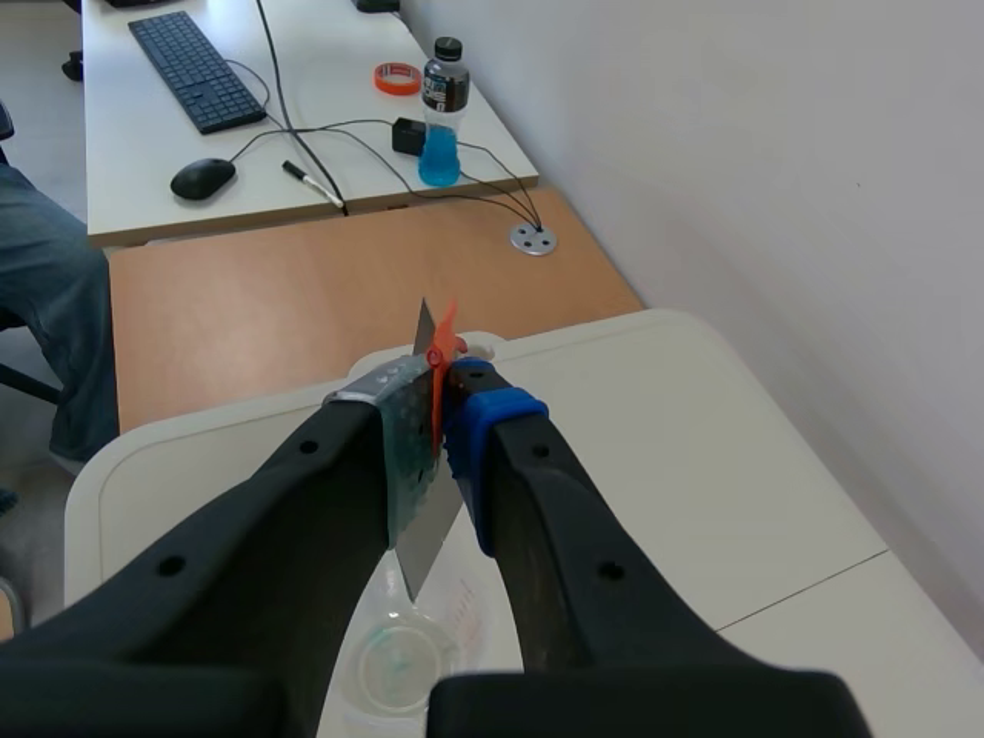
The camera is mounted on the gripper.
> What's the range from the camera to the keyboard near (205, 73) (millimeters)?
1059
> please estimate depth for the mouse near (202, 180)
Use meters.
0.879
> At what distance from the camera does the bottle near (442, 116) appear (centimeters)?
90.2
